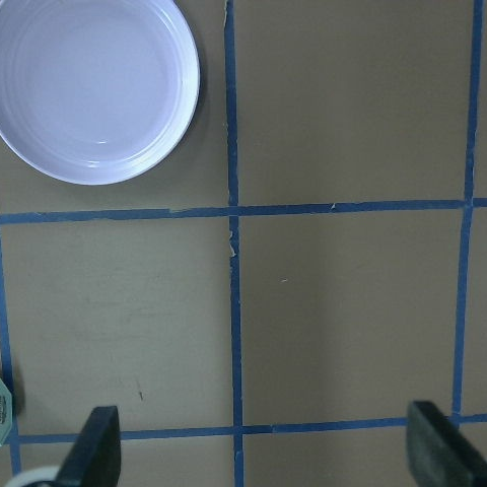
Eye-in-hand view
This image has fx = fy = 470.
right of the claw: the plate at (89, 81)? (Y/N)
N
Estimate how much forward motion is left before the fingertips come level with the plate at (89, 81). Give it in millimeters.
roughly 314 mm
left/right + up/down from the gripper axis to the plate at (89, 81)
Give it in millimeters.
144 mm to the left; 181 mm up
